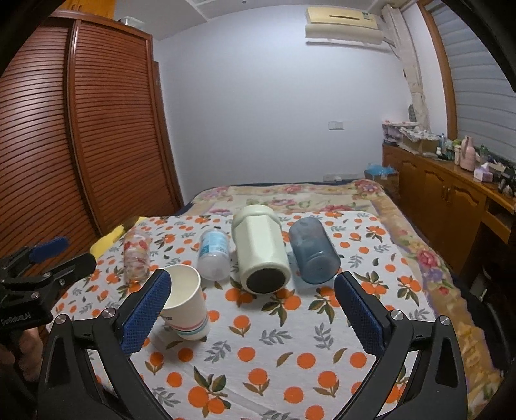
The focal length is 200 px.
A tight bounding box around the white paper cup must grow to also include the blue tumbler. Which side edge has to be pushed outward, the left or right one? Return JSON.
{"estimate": "right"}
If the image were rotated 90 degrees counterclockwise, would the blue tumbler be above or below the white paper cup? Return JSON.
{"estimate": "above"}
